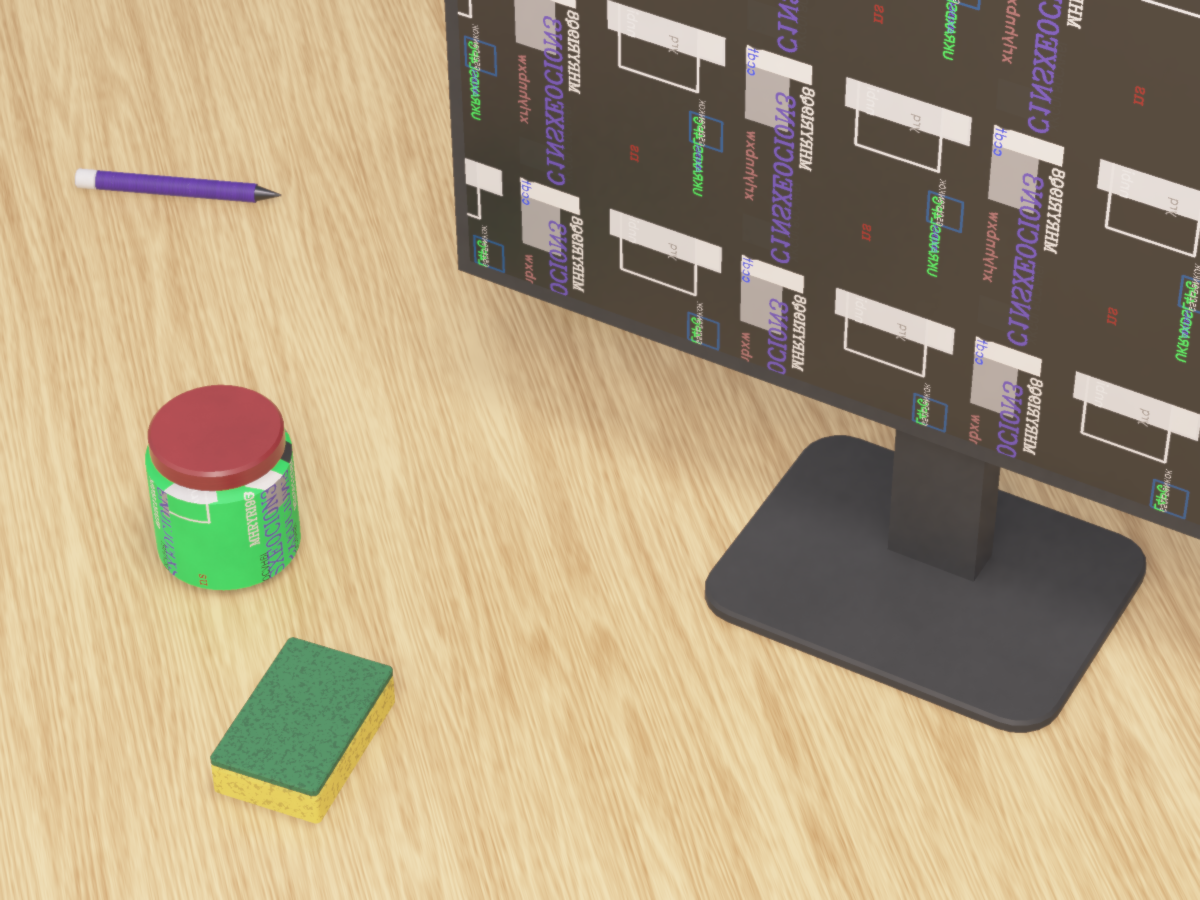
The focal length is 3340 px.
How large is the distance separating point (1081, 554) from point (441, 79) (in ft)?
2.023

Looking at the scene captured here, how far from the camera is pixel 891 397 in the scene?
1.851 meters

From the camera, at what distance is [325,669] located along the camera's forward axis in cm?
185.3

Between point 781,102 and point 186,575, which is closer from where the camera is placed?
point 781,102

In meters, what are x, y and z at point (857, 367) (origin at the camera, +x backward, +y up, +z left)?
(-1.851, 0.046, -0.143)

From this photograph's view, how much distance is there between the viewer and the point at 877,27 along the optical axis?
1.694m

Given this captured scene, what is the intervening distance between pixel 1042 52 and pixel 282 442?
1.668 ft

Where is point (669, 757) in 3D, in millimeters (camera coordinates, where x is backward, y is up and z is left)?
(-1841, -169, -38)

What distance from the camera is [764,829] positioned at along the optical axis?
1802 millimetres

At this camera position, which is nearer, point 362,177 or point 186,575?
point 186,575

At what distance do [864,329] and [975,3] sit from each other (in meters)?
0.239

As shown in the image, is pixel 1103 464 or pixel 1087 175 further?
pixel 1103 464

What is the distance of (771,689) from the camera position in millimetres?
1877

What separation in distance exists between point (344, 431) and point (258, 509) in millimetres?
152

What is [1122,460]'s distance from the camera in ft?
5.877

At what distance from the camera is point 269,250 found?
2.166 meters

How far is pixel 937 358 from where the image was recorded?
1.815 m
